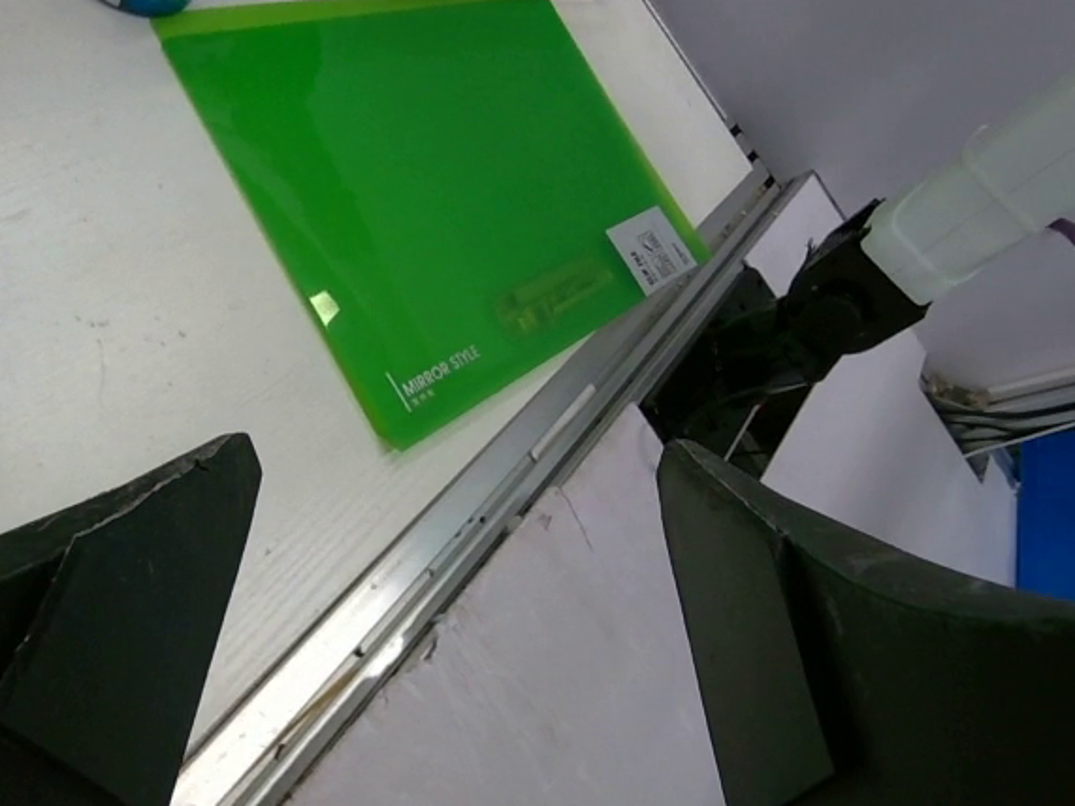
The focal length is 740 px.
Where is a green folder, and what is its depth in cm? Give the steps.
Position in the image: (433, 161)
Edges: (336, 0), (551, 357)
Size in the image = √((551 - 336)² + (357 - 0)²) = 417 px
True size ≈ 24.6 cm
Distance from the camera = focal length × true size / size in the image = 740 × 24.6 / 417 = 43.7 cm
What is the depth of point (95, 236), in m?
0.315
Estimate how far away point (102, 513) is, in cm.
10.1
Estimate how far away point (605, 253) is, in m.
0.496
